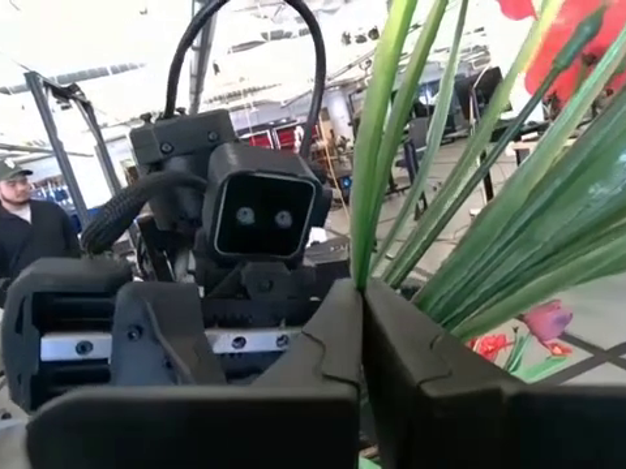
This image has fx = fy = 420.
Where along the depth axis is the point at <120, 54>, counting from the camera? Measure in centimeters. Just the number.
424.2

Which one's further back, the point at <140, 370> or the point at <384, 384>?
point at <140, 370>

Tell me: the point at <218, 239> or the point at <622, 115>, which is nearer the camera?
point at <622, 115>

